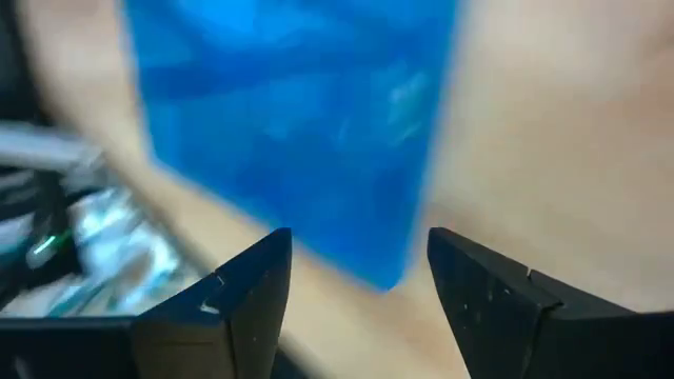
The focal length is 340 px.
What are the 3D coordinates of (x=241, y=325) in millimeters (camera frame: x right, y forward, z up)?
(-17, 63, -25)

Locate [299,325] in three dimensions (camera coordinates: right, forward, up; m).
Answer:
(-0.025, 0.240, -0.094)

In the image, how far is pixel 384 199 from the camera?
0.151m

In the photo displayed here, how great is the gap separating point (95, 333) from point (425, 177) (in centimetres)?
11.7

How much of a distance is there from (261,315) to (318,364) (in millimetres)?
195

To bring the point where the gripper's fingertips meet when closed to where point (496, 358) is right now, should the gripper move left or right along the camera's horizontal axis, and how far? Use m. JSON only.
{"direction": "right", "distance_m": 0.025}

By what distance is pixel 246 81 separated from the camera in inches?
7.09

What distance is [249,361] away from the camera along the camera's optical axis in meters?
0.068

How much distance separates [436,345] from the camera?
16.3 cm

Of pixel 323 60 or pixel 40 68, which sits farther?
pixel 40 68

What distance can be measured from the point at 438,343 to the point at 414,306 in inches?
0.80

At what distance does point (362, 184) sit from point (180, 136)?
0.158 m

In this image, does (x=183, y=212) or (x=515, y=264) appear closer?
(x=515, y=264)

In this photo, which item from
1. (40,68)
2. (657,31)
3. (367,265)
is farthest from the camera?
(40,68)

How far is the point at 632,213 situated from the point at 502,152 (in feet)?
0.125

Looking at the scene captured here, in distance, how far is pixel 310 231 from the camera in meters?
0.192

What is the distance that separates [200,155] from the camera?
0.239m

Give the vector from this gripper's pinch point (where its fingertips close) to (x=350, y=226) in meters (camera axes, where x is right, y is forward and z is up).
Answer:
(-0.004, 0.062, 0.000)

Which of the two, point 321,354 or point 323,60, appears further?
point 321,354

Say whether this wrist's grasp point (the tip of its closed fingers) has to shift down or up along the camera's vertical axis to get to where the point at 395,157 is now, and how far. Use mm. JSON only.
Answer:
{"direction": "up", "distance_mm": 32}

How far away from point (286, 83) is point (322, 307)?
133 millimetres

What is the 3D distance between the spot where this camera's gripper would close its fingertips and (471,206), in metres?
0.044

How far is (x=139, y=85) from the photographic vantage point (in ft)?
0.860

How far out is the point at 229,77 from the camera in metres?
0.189

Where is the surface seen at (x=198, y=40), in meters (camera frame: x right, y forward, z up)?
(-0.078, 0.194, 0.084)

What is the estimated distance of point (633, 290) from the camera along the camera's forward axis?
103 mm

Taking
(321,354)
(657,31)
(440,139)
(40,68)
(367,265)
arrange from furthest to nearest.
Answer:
(40,68)
(321,354)
(367,265)
(440,139)
(657,31)
